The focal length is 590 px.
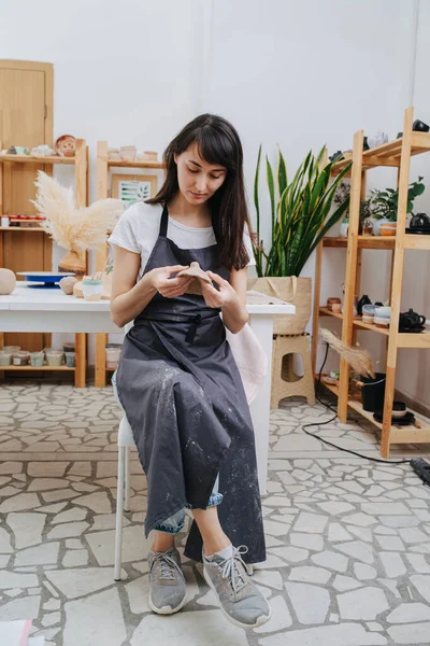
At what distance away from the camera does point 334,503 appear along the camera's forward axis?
2.42 m

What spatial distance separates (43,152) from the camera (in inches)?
158

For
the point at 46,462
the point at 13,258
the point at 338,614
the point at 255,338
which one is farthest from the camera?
the point at 13,258

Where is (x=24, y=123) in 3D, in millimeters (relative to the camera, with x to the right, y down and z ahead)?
(-1368, -1430, 4238)

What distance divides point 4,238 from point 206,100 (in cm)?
176

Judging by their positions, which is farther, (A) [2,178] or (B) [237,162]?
(A) [2,178]

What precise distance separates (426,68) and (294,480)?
270 centimetres

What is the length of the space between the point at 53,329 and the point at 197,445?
2.88 ft

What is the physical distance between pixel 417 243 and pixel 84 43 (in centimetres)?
285

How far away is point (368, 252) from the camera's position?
4.24 meters

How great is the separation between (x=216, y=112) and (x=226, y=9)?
66 centimetres

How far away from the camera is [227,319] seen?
1.89 metres

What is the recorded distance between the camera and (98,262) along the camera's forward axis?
4.22 m

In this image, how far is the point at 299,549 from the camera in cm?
204

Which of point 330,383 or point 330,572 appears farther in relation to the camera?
point 330,383

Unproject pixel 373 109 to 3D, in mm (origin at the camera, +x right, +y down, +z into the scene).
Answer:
(1106, -1488, 4121)

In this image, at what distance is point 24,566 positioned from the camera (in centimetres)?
186

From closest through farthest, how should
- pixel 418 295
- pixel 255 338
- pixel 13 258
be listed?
pixel 255 338, pixel 418 295, pixel 13 258

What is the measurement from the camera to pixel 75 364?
4180 mm

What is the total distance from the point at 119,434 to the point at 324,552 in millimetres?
833

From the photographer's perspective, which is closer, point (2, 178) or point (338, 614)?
point (338, 614)

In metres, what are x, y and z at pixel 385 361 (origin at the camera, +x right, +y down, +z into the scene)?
(1.22, 0.27, 4.24)

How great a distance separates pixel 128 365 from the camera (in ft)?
5.90
